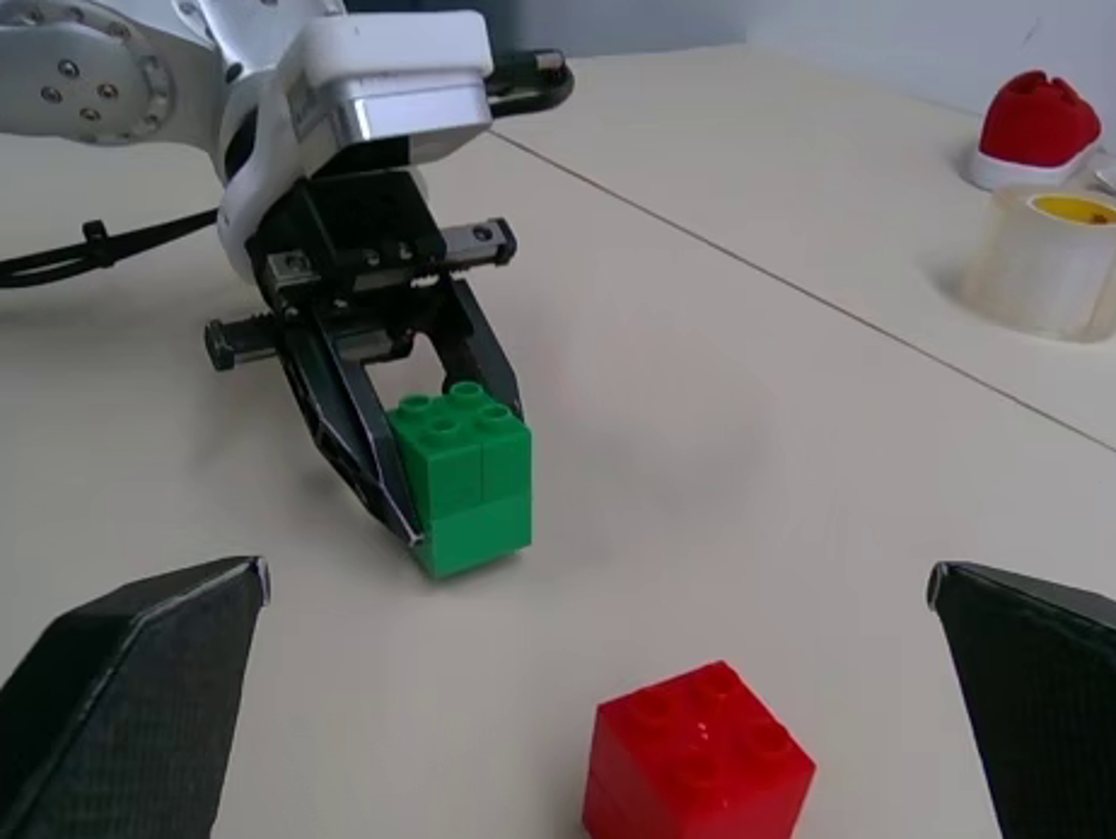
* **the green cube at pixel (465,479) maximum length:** 2 inches
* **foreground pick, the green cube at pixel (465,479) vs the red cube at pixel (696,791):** the red cube
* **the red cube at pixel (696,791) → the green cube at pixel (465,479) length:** 4 inches
